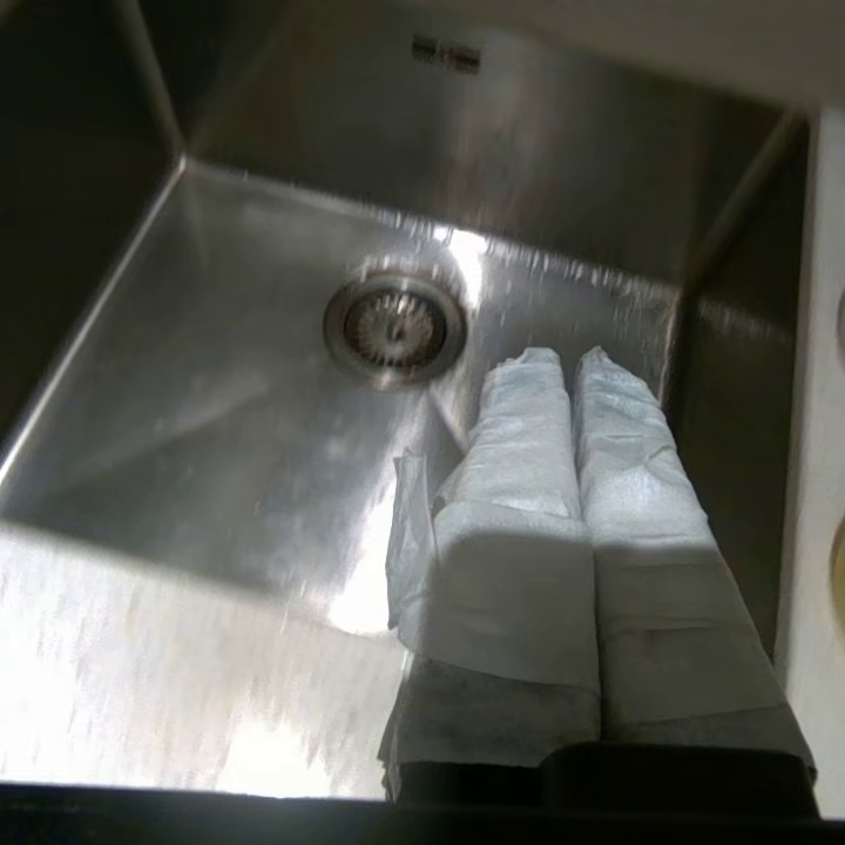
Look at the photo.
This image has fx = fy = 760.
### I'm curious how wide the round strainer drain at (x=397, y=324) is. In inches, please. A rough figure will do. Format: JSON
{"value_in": 4}

